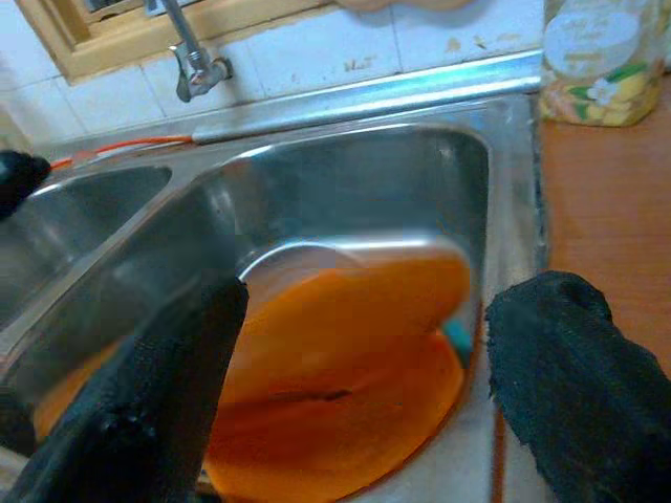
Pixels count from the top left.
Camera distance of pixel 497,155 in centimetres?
approximately 32.7 centimeters
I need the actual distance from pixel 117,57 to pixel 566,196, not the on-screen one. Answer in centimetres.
approximately 63.9 centimeters
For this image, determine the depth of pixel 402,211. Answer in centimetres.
approximately 47.5 centimeters
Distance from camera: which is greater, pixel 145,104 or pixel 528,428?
pixel 145,104
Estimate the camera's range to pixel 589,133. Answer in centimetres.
approximately 32.2 centimeters
